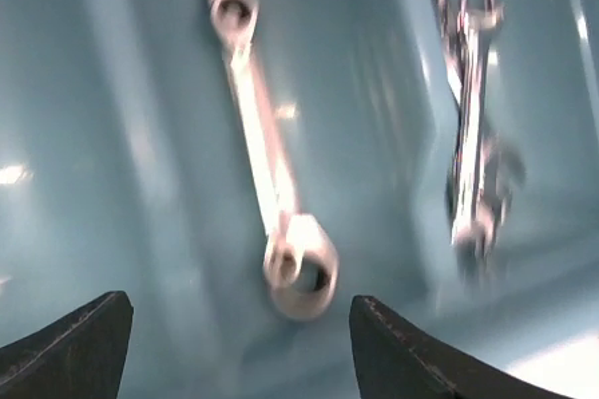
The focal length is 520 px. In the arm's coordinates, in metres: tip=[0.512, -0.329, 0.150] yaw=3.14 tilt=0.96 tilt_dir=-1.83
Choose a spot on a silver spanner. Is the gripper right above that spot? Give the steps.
Silver spanner: at (265, 170)
Spot straight below the gripper: (179, 288)
Gap right in the image ≈ 0.043 m
Gap up in the image ≈ 0.056 m
Image right, in the arm's axes = (cos(yaw), sin(yaw)) = (cos(3.14), sin(3.14)) = (-1.000, 0.002)
Image up, in the arm's axes = (-sin(yaw), cos(yaw)) = (-0.002, -1.000)
Move = gap right * image right + gap up * image up = 0.043 * (-1.000, 0.002) + 0.056 * (-0.002, -1.000) = (-0.043, -0.056) m
Target = tip + move = (0.512, -0.329) + (-0.043, -0.056) = (0.469, -0.385) m
Distance to move = sqrt((-0.043)^2 + (-0.056)^2) = 0.071 m
Lined up (within 0.02 m)? 0.071 >= 0.02, so no
